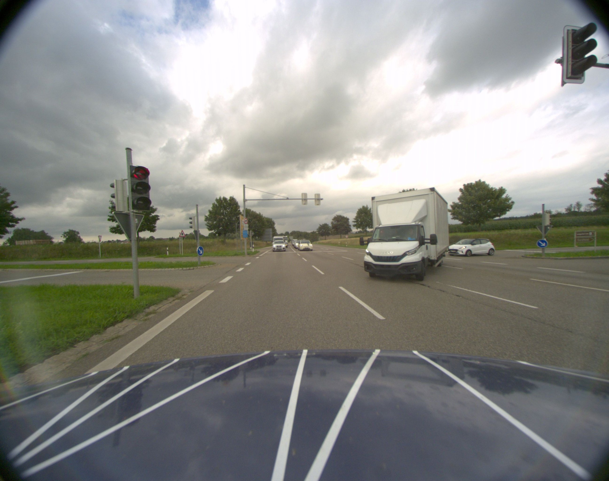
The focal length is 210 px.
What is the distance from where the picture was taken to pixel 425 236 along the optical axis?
9067 mm

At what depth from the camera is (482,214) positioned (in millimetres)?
36483

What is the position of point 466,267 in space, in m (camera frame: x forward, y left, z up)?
(11.78, -8.88, -1.37)

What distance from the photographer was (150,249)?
1256 inches

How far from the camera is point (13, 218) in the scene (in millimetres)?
25328

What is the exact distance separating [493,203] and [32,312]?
47.6 m

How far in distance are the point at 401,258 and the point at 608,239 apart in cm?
3666

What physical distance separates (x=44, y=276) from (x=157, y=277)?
6.55 m

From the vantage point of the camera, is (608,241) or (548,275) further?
(608,241)

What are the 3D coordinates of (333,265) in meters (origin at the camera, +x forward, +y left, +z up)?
(13.53, -1.74, -1.42)

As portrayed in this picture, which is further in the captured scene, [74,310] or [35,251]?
[35,251]

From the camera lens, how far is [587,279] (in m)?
8.16

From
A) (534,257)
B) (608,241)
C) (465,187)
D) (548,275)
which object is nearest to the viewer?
(548,275)

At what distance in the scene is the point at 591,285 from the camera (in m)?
7.15

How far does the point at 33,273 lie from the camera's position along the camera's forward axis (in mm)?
12364

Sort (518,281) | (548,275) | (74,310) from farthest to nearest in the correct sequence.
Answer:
1. (548,275)
2. (518,281)
3. (74,310)

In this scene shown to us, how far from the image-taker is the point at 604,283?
731cm

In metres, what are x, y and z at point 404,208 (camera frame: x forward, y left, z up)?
(9.47, -4.36, 1.53)

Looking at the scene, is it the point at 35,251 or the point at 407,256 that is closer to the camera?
the point at 407,256

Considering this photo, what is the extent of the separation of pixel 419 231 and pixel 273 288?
6.66 meters

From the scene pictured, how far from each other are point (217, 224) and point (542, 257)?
144ft

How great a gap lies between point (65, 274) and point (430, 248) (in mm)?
18512

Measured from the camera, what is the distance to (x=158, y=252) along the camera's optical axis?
31.8m
